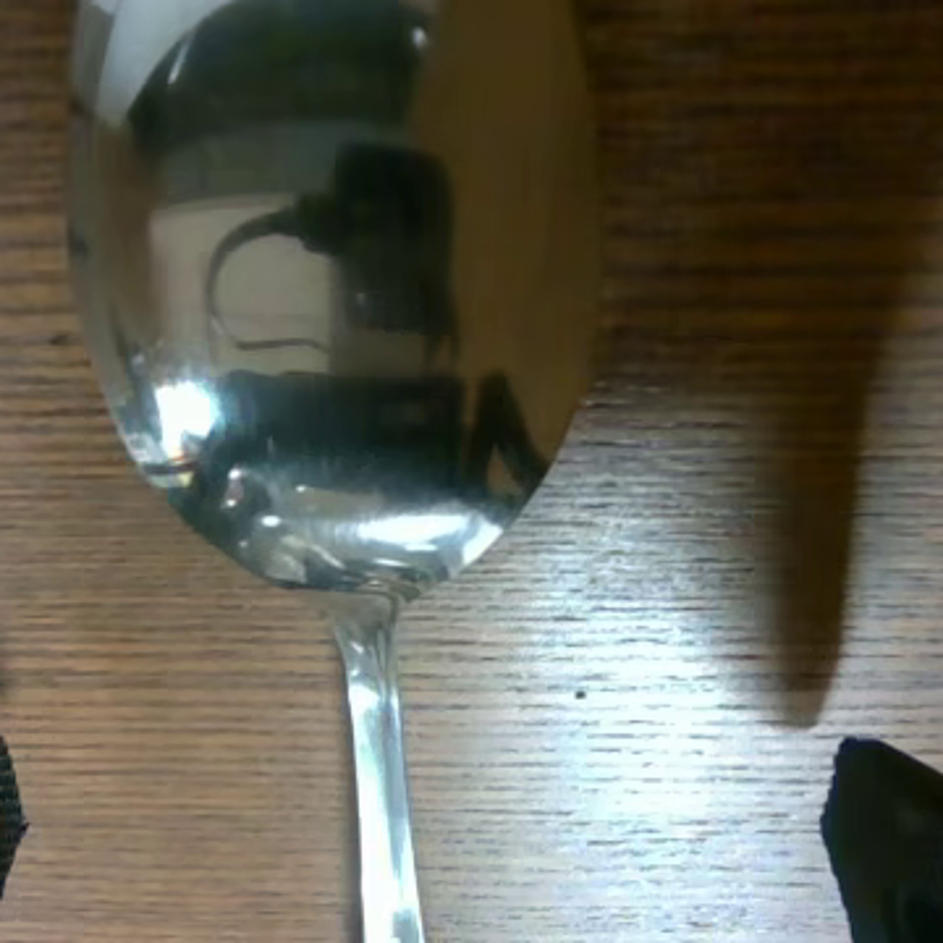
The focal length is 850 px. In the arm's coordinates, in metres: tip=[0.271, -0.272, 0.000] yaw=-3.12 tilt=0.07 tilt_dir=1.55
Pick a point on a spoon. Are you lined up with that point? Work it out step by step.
Spoon: pixel (333, 226)
Where the gripper would land: (410, 717)
Gap right in the image ≈ -0.006 m
Gap up in the image ≈ 0.061 m
Image right, in the arm's axes = (cos(yaw), sin(yaw)) = (cos(-3.12), sin(-3.12)) = (-1.000, -0.022)
Image up, in the arm's axes = (-sin(yaw), cos(yaw)) = (0.022, -1.000)
Move = gap right × image right + gap up × image up = -0.006 × (-1.000, -0.022) + 0.061 × (0.022, -1.000) = (0.007, -0.061) m
Target = tip + move = (0.271, -0.272) + (0.007, -0.061) = (0.278, -0.333) m
Distance to move = √(0.007² + (-0.061)²) = 0.061 m
Lined up (within 0.02 m)? 0.061 ≥ 0.02, so no
